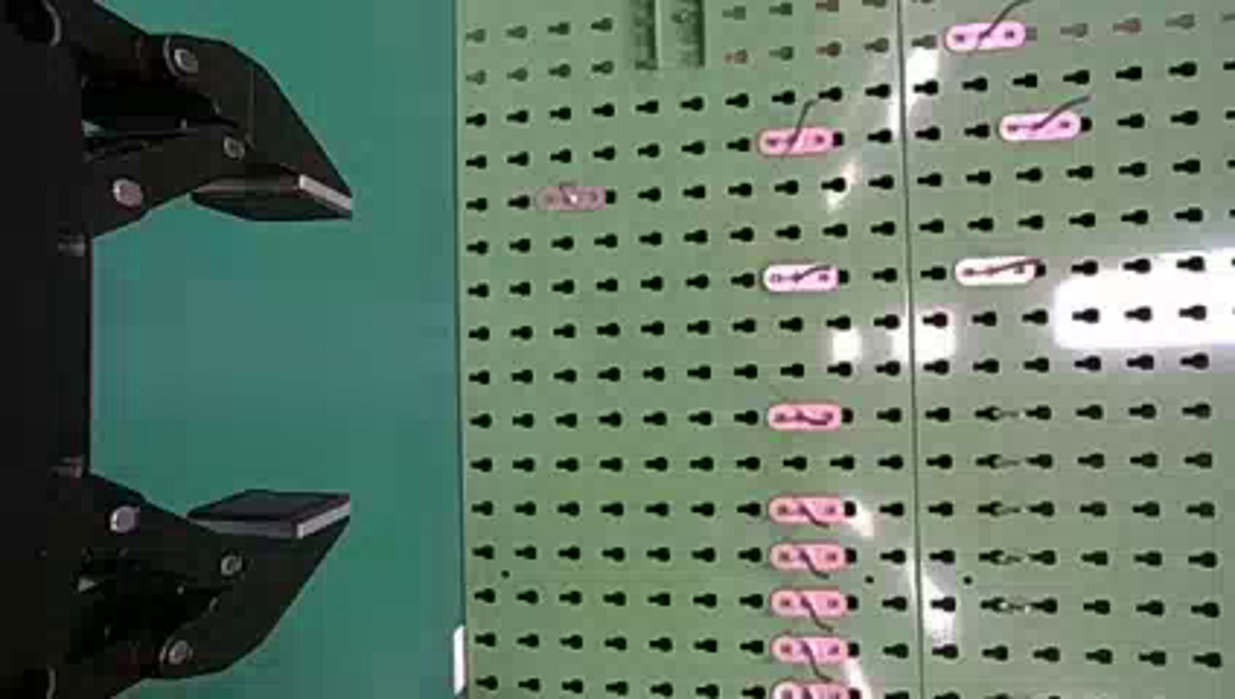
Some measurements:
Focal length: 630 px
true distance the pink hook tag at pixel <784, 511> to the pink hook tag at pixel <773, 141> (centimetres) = 39.9
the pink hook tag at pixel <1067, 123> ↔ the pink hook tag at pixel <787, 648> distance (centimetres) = 62.1
